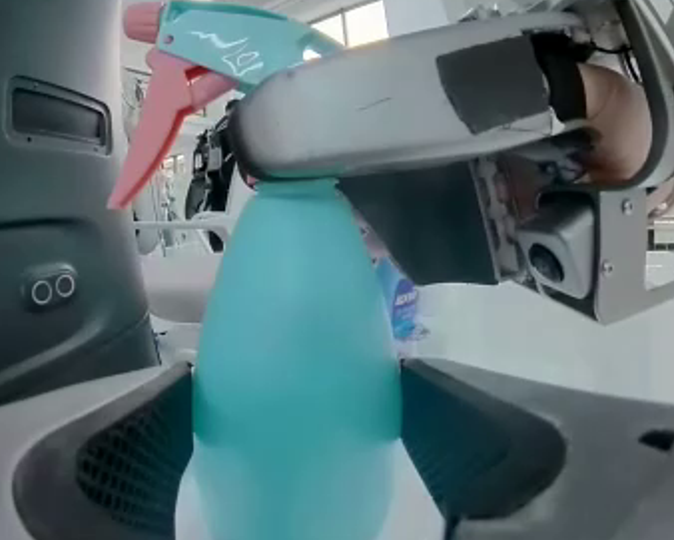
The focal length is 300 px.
Query: Camera distance of the spot at pixel (391, 180)? Reply in plain English.
Result: The estimated depth of the spot at pixel (391, 180) from the camera is 4.5 inches.
Query: Does the spot at pixel (359, 329) sit beyond the 5.3 inches mark from the camera?
Result: No.
Query: What's the distance to the spot at pixel (74, 224) from the camera position? Reply in plain English.
Result: From where the picture was taken, the spot at pixel (74, 224) is about 8.6 inches away.
Query: Find the distance between the spot at pixel (330, 26) and the spot at pixel (391, 180). Reply in plain English.
Result: From the spot at pixel (330, 26) to the spot at pixel (391, 180) it is 256.9 inches.
Query: Please tell me whether the spot at pixel (525, 160) or the spot at pixel (330, 26) is farther from the camera. Reply in plain English.
Result: Comparing the spot at pixel (330, 26) and the spot at pixel (525, 160), the more distant object is the spot at pixel (330, 26).
Query: Give the depth of the spot at pixel (334, 355) relative to the camera. Reply in plain English.
Result: Relative to the camera, the spot at pixel (334, 355) sits at a depth of 3.0 inches.
